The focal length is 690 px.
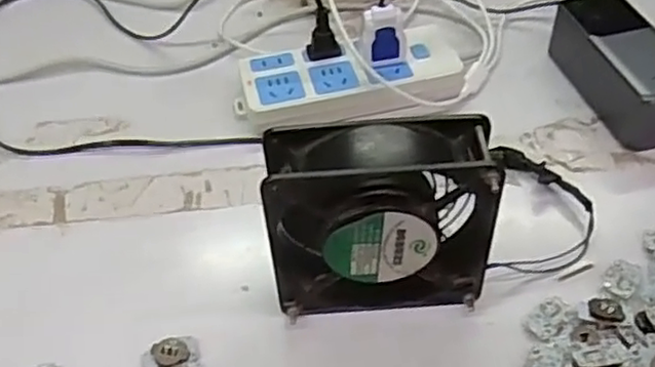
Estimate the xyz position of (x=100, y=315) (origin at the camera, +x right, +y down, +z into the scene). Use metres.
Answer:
(-0.140, 0.081, 0.422)

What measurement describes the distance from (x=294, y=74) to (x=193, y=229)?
0.149 meters

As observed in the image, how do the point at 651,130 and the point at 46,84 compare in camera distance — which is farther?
the point at 46,84

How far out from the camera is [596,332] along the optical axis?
0.386 metres

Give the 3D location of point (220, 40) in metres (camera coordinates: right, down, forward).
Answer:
(-0.095, -0.127, 0.607)

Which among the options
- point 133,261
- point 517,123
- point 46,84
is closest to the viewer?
point 133,261

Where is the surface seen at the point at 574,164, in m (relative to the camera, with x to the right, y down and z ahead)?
(0.175, -0.013, 0.485)

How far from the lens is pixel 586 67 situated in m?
0.518

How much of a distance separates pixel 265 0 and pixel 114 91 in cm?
17.2

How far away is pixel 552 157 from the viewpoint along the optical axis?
492mm

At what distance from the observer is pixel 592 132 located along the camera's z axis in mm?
506

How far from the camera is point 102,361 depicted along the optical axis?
39.7 centimetres

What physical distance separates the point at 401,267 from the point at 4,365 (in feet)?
0.775

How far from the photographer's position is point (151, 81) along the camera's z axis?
57.6 cm

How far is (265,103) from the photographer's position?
1.675 ft

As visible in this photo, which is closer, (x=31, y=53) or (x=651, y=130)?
(x=651, y=130)

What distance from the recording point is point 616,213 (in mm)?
452

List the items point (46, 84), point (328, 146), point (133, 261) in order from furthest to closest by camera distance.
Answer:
point (46, 84)
point (133, 261)
point (328, 146)

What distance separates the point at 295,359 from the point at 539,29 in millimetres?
360

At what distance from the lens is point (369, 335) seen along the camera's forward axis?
41.1 centimetres

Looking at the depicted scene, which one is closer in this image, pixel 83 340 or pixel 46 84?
pixel 83 340

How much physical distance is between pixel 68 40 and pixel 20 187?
173 mm

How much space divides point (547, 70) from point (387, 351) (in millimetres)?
284
